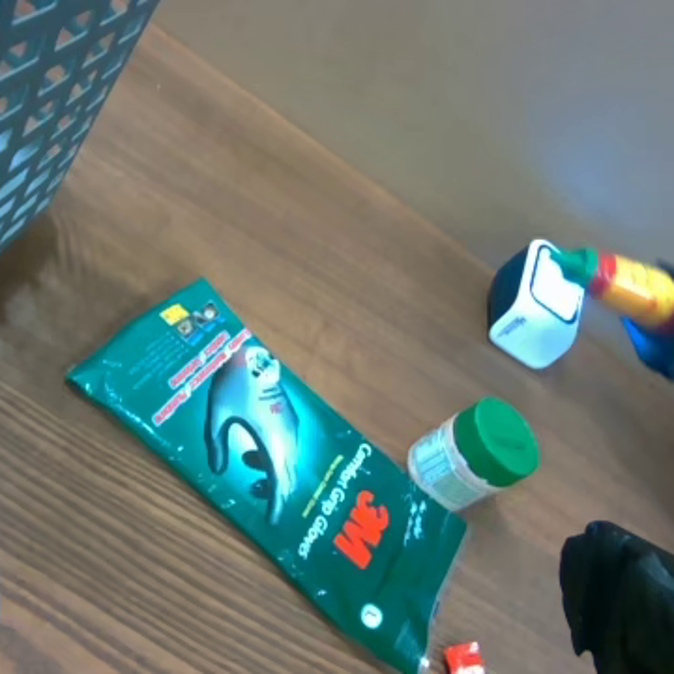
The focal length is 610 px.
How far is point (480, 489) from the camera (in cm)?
45.5
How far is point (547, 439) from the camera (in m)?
0.639
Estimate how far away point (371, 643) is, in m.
0.385
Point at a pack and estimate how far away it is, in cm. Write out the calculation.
Position in the image: (184, 375)
Endpoints: (129, 324), (437, 604)
Apparent size = √((437 - 129)² + (604 - 324)²) = 416 px
True size ≈ 29.0 cm
Depth = focal length · true size / apparent size = 610 · 29.0 / 416 = 42.5 cm
